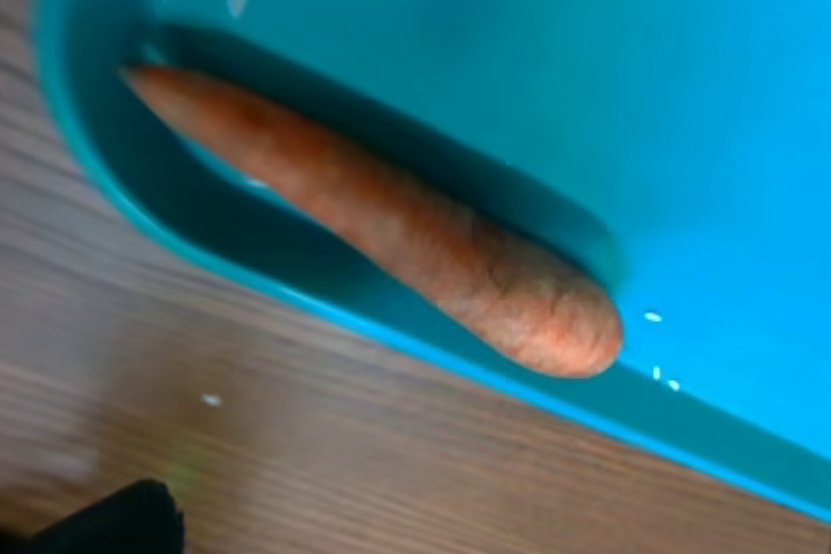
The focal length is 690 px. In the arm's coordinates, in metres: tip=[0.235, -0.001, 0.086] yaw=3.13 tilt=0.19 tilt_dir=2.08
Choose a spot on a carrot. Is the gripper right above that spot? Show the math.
Carrot: pixel (489, 275)
Spot straight below the gripper: (473, 223)
Gap right in the image ≈ 0.003 m
Gap up in the image ≈ -0.011 m
Image right, in the arm's axes = (cos(yaw), sin(yaw)) = (cos(3.13), sin(3.13)) = (-1.000, 0.012)
Image up, in the arm's axes = (-sin(yaw), cos(yaw)) = (-0.012, -1.000)
Move = gap right × image right + gap up × image up = 0.003 × (-1.000, 0.012) + (-0.011) × (-0.012, -1.000) = (-0.003, 0.011) m
Goal = tip + move = (0.235, -0.001) + (-0.003, 0.011) = (0.232, 0.010) m
Distance to move = √((-0.003)² + 0.011²) = 0.011 m
Lined up (within 0.02 m)? 0.011 < 0.02, so yes
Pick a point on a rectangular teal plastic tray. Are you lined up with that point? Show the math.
Rectangular teal plastic tray: pixel (808, 102)
Spot straight below the gripper: (473, 223)
Gap right in the image ≈ 0.082 m
Gap up in the image ≈ 0.022 m
Image right, in the arm's axes = (cos(yaw), sin(yaw)) = (cos(3.13), sin(3.13)) = (-1.000, 0.012)
Image up, in the arm's axes = (-sin(yaw), cos(yaw)) = (-0.012, -1.000)
Move = gap right × image right + gap up × image up = 0.082 × (-1.000, 0.012) + 0.022 × (-0.012, -1.000) = (-0.082, -0.021) m
Goal = tip + move = (0.235, -0.001) + (-0.082, -0.021) = (0.153, -0.022) m
Distance to move = √((-0.082)² + (-0.021)²) = 0.085 m
Lined up (within 0.02 m)? 0.085 ≥ 0.02, so no
